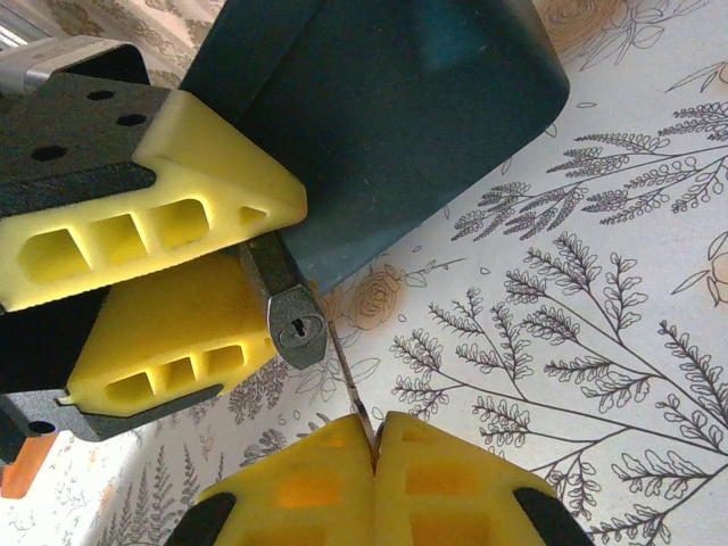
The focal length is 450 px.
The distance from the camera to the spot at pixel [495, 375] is 5.4 inches.
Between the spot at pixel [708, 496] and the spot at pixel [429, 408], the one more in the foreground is the spot at pixel [708, 496].
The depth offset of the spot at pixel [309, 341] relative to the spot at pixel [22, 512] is -11.8 inches.
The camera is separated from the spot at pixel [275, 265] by 4.0 inches.
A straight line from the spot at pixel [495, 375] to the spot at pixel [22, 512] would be 19.2 inches long.
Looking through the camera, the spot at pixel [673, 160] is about 4.9 inches away.
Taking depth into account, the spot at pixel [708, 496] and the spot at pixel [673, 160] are 3.4 inches apart.
